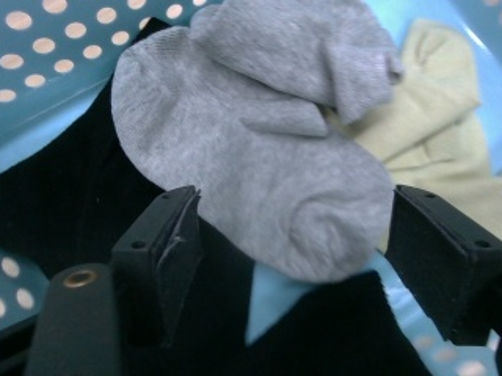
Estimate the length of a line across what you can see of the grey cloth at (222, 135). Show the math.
Real size ≈ 14.9 cm
Edges: (120, 57), (372, 249)
Size in the image = sqrt((372 - 120)^2 + (249 - 57)^2) = 317 px
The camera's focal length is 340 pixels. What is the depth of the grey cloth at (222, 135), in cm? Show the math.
Distance = focal length * real size / size in the image = 340 * 14.9 / 317 = 16.0 cm
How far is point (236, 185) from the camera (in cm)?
15.7
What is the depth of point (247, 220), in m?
0.158
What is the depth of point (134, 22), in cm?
16.3
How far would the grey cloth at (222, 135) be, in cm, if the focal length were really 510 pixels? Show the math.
Distance = focal length * real size / size in the image = 510 * 14.9 / 317 = 24.0 cm
